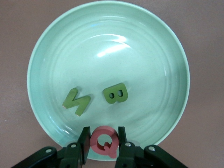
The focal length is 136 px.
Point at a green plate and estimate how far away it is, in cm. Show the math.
Pixel: (52, 45)
Opposite edges: (27, 72), (189, 75)
Size in pixels = √((189 − 27)² + (75 − 72)²) = 162 px
True size ≈ 19.3 cm
Depth = focal length × true size / size in pixels = 136 × 19.3 / 162 = 16.2 cm
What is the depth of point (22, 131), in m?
0.200
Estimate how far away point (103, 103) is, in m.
0.191
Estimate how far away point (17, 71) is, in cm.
18.5
